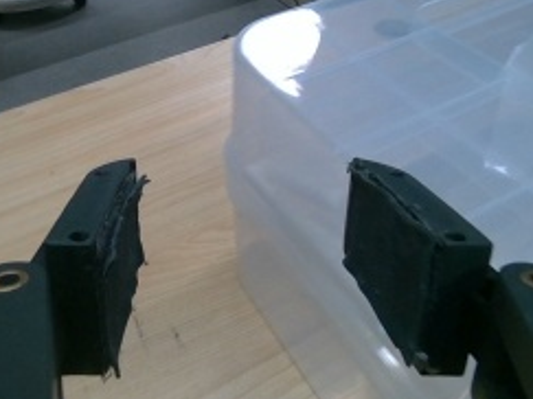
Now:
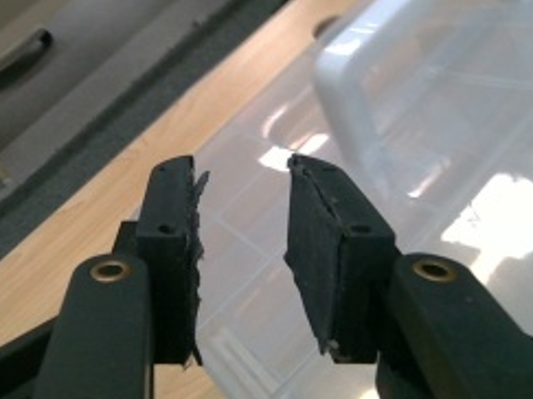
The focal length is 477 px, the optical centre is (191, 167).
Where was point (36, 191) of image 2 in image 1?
hidden
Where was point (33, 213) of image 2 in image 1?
hidden
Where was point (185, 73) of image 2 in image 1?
hidden
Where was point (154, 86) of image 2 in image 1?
hidden
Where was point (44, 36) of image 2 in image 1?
out of view
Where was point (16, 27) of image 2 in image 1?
out of view
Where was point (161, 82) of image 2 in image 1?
hidden
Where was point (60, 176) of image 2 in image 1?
hidden
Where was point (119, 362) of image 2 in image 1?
on the gripper
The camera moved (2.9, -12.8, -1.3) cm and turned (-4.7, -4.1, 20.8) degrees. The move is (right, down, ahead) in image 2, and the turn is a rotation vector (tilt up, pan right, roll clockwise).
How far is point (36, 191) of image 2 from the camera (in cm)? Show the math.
Same point in image 1: hidden, so can't triangulate
Depth by eye ≈ 141.7 cm
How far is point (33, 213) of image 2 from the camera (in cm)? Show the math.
Same point in image 1: hidden, so can't triangulate
Depth by eye ≈ 136.9 cm
